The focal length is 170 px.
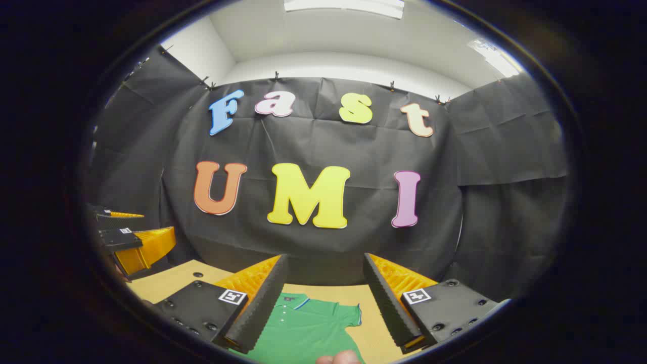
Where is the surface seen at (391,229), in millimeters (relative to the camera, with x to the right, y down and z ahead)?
(315, 228, 693)

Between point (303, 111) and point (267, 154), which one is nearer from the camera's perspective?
point (267, 154)

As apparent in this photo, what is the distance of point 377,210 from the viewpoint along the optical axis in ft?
2.31

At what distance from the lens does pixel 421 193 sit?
2.371ft

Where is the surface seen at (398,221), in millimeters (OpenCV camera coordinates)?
(346, 188, 692)

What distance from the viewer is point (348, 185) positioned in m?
0.73

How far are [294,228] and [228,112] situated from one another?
0.86 meters

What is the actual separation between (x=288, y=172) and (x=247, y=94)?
69.3cm

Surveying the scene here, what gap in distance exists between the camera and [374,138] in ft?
2.63

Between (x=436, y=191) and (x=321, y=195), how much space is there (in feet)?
2.01

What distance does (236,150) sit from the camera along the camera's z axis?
2.381ft

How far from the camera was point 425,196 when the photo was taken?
2.360ft

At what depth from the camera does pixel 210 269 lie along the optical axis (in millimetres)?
559

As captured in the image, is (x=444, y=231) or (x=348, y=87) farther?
(x=348, y=87)

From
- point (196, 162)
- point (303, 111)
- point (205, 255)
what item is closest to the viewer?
point (205, 255)

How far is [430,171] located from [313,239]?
72.5cm

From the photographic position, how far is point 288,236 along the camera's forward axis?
66.9 cm

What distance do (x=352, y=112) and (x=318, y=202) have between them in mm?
604

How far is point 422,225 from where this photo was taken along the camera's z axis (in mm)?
695

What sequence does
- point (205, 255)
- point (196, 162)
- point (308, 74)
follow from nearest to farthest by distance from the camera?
point (205, 255), point (196, 162), point (308, 74)

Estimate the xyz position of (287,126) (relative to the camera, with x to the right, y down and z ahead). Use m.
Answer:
(-0.191, -0.355, 0.781)

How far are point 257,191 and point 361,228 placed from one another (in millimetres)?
507

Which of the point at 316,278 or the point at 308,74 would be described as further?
the point at 308,74
